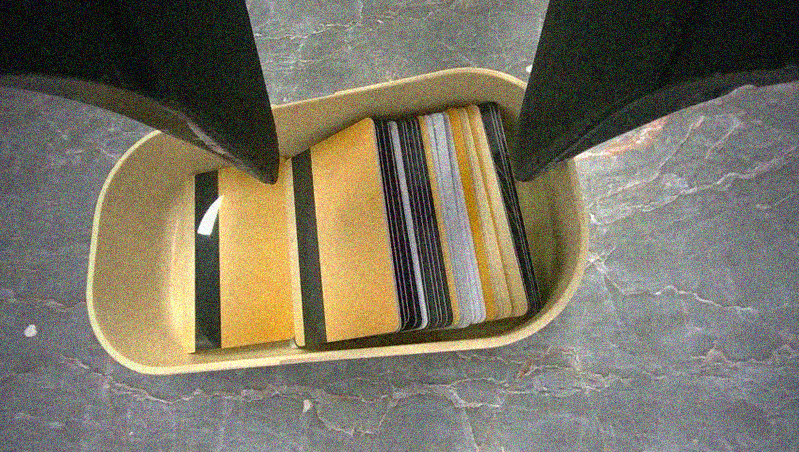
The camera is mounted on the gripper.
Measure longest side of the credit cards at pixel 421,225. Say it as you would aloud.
Fifteen centimetres
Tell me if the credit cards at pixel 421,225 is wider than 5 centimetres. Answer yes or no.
Yes
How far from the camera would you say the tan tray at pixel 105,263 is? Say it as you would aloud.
Seventeen centimetres
